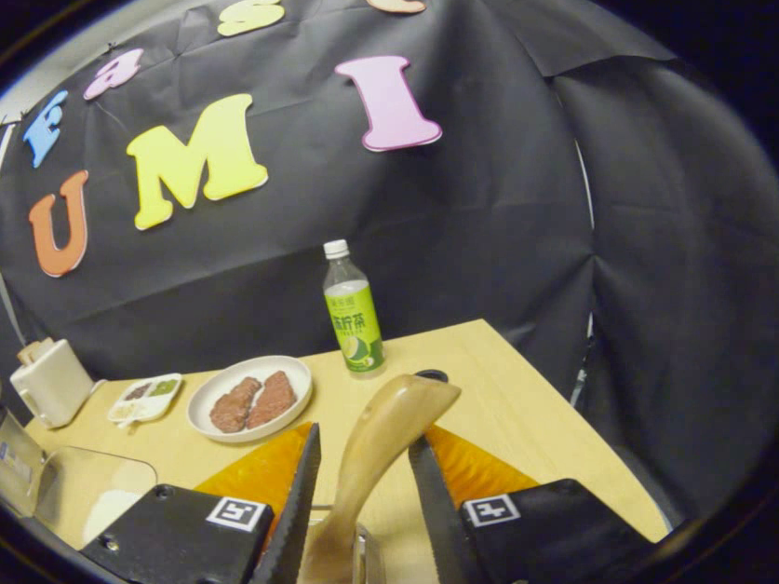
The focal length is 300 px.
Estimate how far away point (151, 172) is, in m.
0.48
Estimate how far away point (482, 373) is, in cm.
35.0
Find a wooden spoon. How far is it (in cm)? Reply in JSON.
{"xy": [371, 452], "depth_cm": 10.1}
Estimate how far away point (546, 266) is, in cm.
59.4
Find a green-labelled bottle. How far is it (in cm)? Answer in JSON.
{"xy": [352, 310], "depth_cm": 36.7}
